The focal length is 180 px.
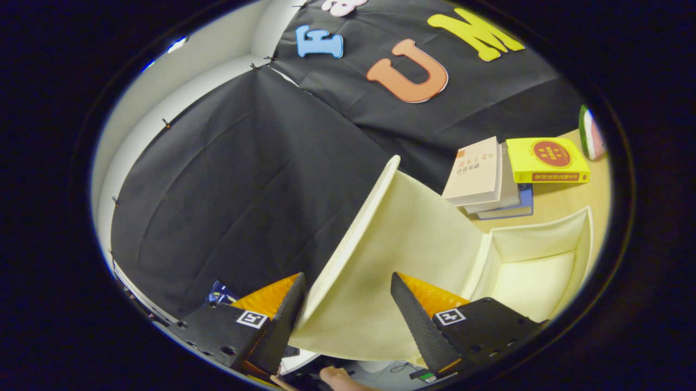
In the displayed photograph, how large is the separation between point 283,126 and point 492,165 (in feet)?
2.854

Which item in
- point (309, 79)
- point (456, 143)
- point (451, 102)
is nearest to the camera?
point (451, 102)

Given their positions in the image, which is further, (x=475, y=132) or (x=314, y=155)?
(x=314, y=155)

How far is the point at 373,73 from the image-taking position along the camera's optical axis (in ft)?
1.940

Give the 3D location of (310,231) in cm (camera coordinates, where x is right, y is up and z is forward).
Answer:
(-18.2, -16.3, 72.9)

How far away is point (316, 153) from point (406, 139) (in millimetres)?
447

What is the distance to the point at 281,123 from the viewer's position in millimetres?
737

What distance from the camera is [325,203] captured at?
76.4 cm

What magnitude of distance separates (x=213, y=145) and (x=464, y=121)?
3.742ft

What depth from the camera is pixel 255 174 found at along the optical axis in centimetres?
67.4

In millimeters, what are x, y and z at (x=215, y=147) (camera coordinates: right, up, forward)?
(-660, 275, 605)

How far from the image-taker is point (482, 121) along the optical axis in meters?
0.494

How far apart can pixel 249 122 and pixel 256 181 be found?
36.1 cm

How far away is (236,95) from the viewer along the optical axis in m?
0.652

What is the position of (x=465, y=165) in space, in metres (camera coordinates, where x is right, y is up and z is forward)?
(0.369, 0.123, 0.479)

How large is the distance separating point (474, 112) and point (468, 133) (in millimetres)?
121

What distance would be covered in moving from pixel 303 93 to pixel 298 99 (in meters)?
0.066

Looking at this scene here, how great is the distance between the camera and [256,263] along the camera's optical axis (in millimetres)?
625

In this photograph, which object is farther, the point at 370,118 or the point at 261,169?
the point at 370,118

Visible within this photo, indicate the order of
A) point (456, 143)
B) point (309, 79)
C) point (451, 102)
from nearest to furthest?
point (451, 102), point (456, 143), point (309, 79)

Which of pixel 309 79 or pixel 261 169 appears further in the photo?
pixel 309 79

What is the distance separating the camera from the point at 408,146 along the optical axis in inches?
32.98

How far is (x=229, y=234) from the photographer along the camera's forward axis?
23.48 inches
